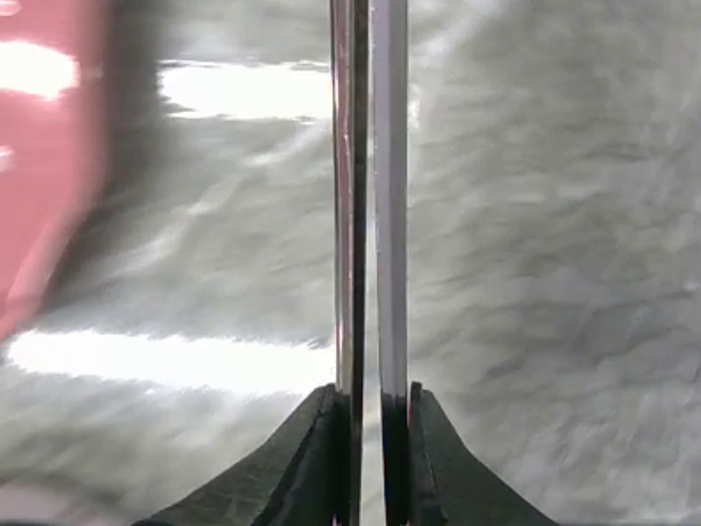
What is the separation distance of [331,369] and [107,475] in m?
0.086

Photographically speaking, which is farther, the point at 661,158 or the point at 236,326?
the point at 236,326

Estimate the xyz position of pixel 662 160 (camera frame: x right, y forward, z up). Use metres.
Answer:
(0.083, 0.182, 0.027)

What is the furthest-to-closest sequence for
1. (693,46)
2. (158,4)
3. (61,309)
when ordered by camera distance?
(61,309) > (158,4) > (693,46)

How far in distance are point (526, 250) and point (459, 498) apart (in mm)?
119

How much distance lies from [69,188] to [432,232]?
9.7 cm

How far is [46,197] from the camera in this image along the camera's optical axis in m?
0.203

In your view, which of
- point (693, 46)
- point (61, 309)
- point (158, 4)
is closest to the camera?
point (693, 46)

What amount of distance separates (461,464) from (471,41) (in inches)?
4.94

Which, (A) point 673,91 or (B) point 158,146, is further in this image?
(B) point 158,146

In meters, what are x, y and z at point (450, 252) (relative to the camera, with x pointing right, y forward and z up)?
(0.028, 0.197, 0.003)

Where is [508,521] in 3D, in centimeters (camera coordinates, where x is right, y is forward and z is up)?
(1.8, 7.6, -2.9)

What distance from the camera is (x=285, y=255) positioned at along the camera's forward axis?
0.205 meters

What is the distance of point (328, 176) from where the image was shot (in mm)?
199

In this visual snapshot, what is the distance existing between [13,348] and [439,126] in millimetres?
150

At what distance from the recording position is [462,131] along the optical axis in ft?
0.624

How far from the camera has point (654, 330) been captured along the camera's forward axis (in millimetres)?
191

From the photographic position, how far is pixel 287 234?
0.669 ft

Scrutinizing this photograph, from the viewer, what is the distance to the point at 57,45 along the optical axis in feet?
0.635

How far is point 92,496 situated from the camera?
23.2 centimetres

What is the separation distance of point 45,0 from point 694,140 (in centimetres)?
17.4

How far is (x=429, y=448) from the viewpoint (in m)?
0.102
